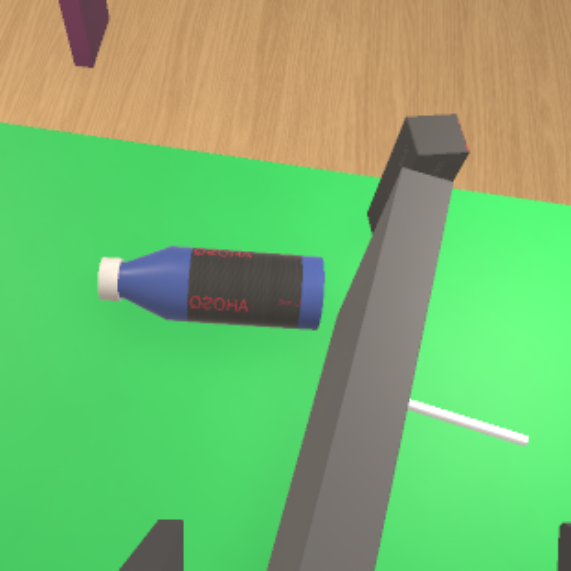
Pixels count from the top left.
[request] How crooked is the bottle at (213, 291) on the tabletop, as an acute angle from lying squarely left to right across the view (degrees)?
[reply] 1 degree
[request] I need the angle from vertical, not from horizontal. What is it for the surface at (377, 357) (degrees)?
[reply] 90 degrees
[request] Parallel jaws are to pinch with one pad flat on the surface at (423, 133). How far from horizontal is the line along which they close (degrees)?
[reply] 89 degrees
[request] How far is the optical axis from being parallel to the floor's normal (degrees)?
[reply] 28 degrees
